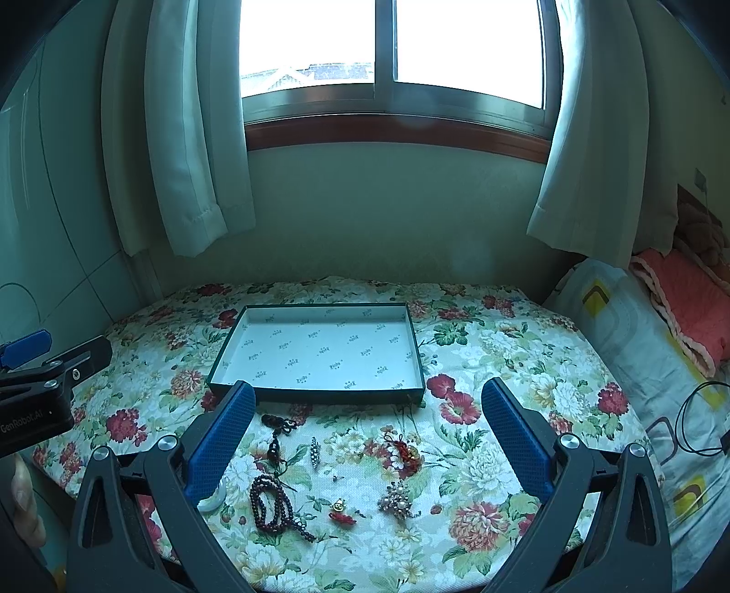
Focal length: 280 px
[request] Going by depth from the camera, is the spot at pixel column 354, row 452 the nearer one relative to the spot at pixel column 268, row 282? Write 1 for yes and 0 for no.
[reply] 1
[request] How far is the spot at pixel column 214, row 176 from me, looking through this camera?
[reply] 19.8 inches.
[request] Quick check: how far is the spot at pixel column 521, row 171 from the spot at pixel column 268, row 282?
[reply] 29.9 inches.
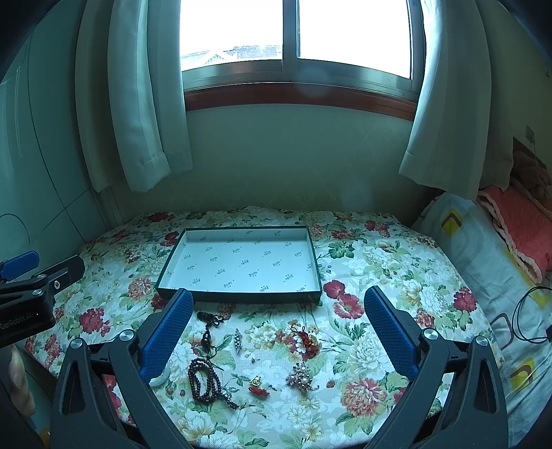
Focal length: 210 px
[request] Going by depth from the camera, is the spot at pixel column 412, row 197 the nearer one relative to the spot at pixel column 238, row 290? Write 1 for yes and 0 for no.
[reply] 0
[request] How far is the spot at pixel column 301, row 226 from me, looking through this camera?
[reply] 21.2 inches.
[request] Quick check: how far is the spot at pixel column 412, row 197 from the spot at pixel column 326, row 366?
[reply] 29.7 inches.
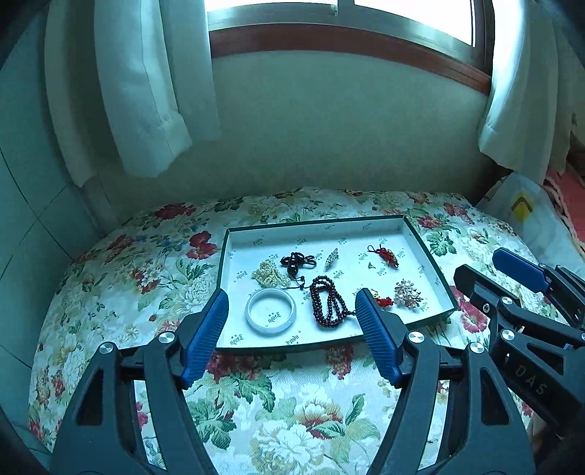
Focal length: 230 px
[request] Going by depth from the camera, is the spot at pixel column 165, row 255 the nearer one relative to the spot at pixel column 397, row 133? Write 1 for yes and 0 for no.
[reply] 1
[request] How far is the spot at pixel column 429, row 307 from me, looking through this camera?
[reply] 11.1 inches.
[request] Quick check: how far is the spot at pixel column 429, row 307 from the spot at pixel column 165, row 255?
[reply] 18.5 inches.
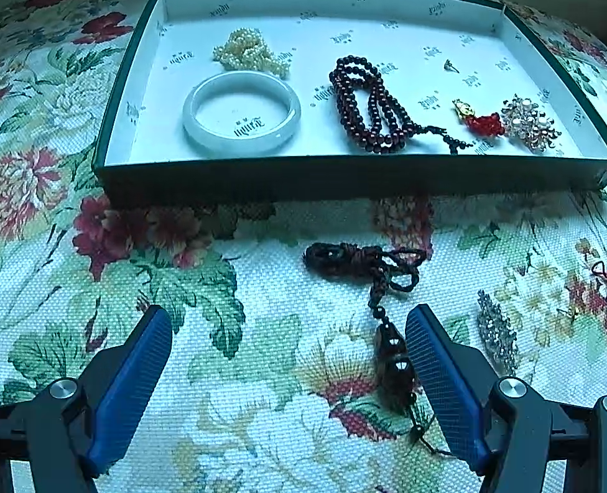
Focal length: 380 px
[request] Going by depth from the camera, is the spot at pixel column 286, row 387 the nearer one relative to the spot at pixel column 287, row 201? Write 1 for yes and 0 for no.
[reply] 1
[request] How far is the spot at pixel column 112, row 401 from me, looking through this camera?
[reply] 2.9 inches.
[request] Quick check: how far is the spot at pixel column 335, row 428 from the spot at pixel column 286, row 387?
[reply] 1.0 inches.
